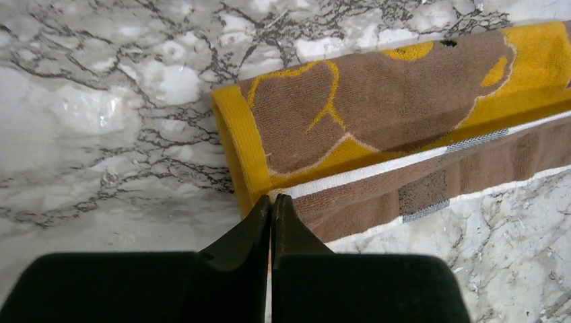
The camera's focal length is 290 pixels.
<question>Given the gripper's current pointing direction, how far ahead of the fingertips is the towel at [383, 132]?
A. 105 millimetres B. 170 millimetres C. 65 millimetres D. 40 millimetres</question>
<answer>C.</answer>
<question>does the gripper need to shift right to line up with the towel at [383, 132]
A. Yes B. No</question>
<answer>A.</answer>
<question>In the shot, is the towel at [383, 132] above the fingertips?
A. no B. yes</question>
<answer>B.</answer>
